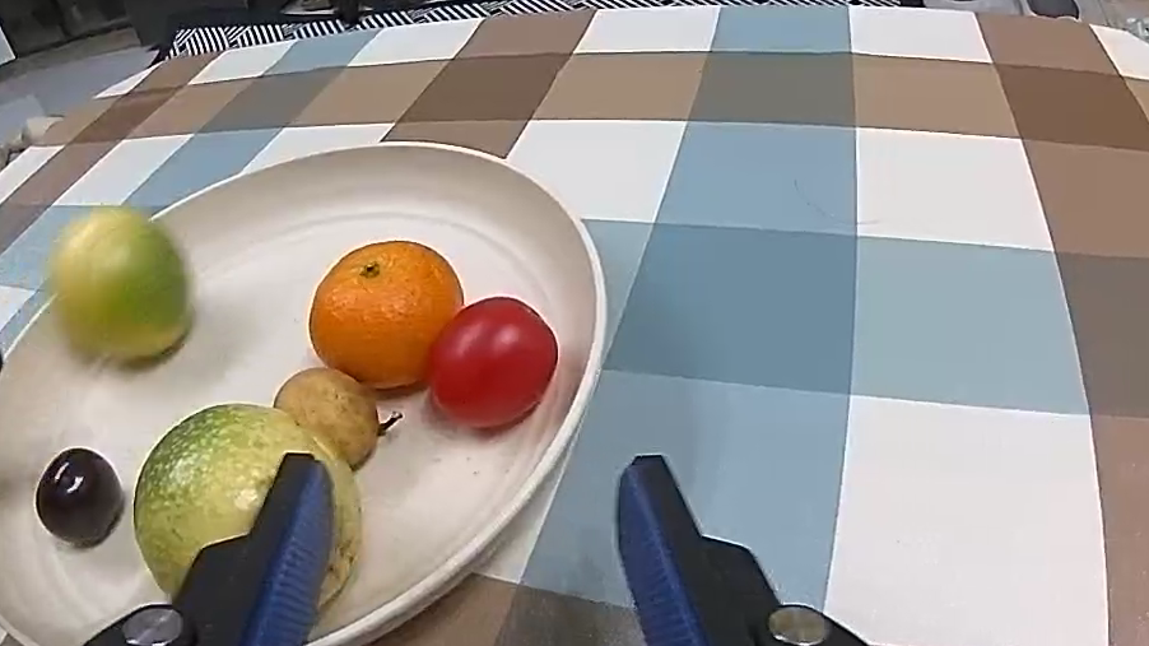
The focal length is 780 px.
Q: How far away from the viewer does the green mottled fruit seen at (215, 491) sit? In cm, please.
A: 13.6 cm
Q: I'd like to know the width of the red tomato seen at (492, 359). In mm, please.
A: 29 mm
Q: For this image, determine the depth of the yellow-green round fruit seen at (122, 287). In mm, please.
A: 223 mm
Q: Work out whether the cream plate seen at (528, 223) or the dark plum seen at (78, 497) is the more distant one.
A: The cream plate
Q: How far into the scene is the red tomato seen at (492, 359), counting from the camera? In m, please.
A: 0.180 m
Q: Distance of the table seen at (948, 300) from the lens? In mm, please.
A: 190 mm
